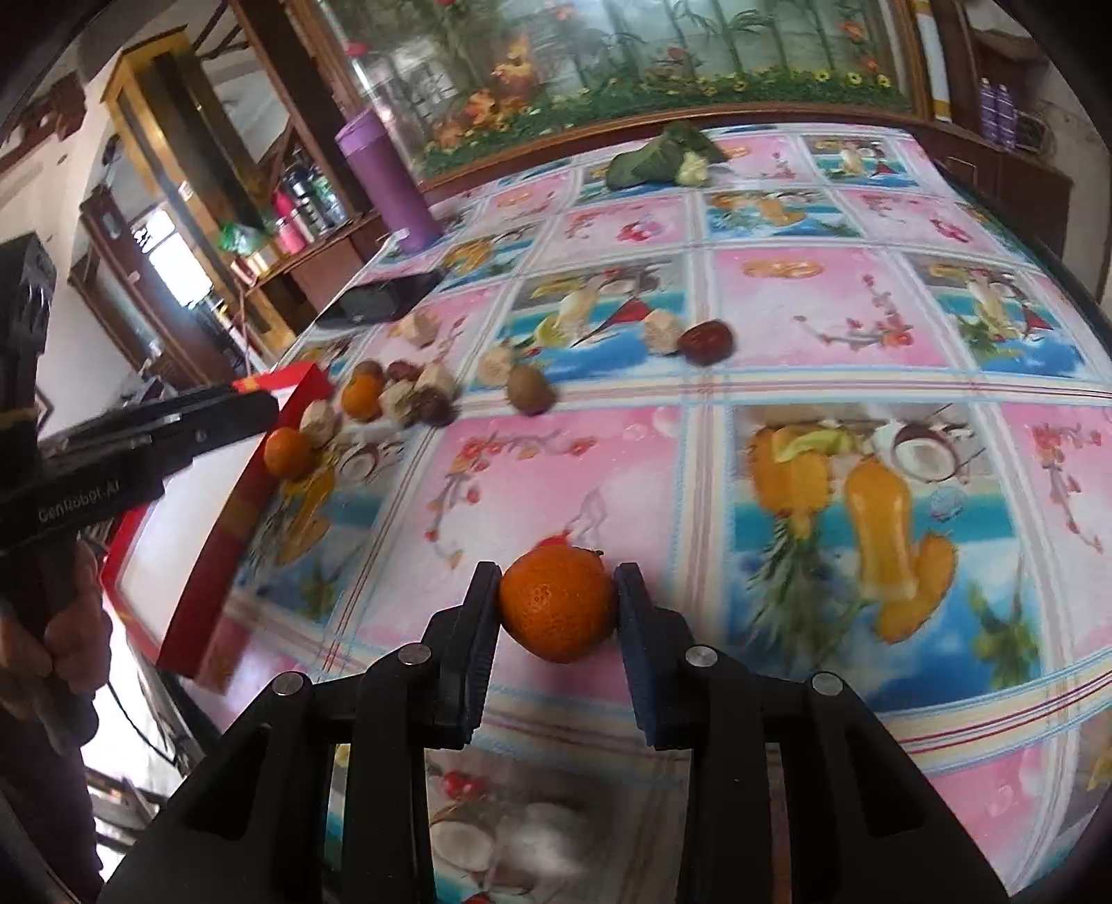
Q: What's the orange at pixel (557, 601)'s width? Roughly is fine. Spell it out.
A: twenty-nine millimetres
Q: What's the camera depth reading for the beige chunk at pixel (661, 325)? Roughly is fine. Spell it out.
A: one hundred ninety-three millimetres
